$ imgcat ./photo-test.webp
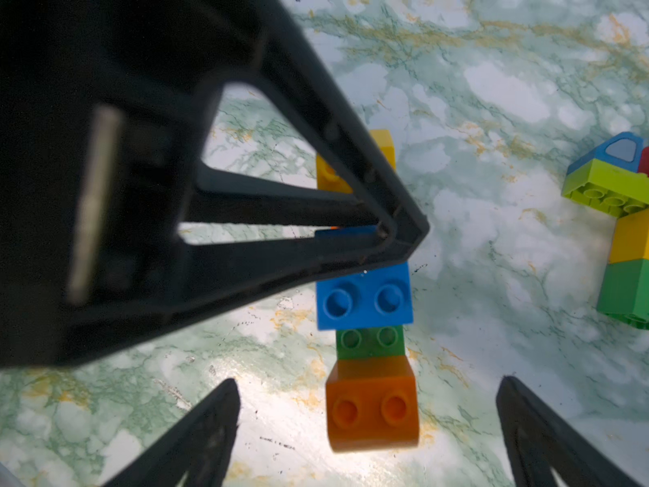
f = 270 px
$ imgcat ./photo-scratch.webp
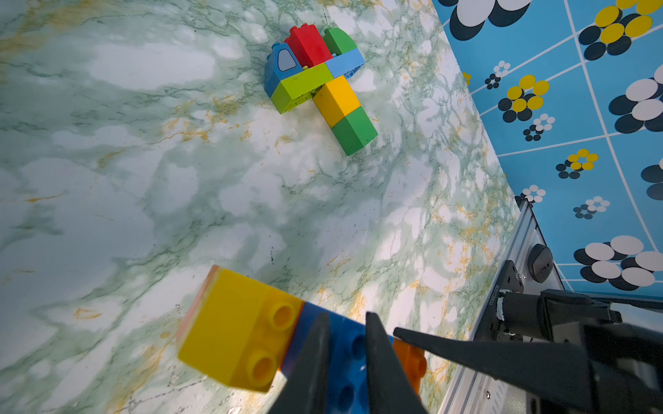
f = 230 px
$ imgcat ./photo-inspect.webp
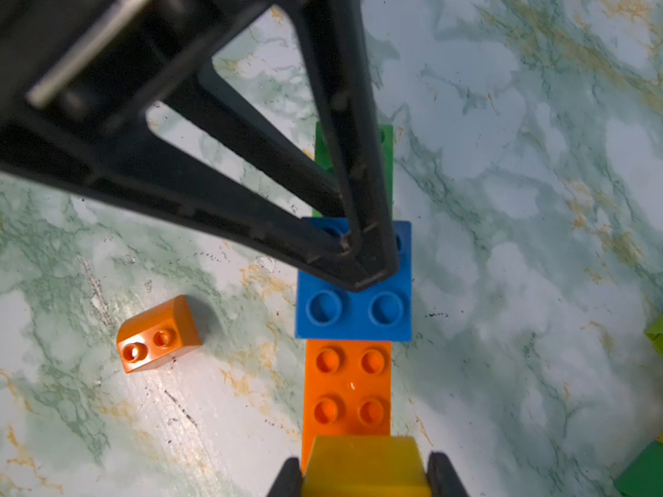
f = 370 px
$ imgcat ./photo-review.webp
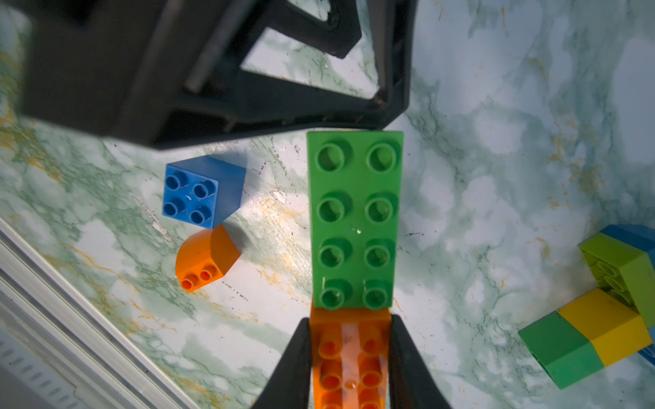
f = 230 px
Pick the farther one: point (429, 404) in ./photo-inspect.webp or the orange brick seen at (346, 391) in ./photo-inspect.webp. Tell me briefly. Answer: It would be point (429, 404) in ./photo-inspect.webp.
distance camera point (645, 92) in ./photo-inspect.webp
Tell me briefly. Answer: Depth: 26.5 cm.
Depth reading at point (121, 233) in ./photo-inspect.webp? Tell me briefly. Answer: Approximately 23.7 cm.
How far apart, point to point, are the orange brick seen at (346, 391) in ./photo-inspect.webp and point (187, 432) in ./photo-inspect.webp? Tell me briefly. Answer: About 14.3 cm, straight-line.
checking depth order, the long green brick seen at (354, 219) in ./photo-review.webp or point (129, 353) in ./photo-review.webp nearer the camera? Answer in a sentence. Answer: The long green brick seen at (354, 219) in ./photo-review.webp is nearer the lens.
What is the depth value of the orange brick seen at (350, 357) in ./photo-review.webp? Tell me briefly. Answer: It's about 8.8 cm away.
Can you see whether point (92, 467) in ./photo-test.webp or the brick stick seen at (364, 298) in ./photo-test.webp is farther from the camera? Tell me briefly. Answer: Probably point (92, 467) in ./photo-test.webp.
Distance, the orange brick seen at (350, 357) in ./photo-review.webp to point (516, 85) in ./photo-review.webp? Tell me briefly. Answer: Approximately 18.7 cm.
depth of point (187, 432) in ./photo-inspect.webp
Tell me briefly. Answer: Somewhere near 21.3 cm.
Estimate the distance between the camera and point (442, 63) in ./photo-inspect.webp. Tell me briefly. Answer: It's 26.6 cm away.
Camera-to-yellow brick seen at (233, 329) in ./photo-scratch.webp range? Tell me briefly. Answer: Roughly 8.6 cm.
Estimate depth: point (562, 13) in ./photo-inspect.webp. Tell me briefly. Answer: Depth: 27.8 cm.
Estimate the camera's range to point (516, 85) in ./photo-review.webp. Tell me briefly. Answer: Close to 15.6 cm.
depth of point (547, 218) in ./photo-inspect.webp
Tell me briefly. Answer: Roughly 24.3 cm from the viewpoint.
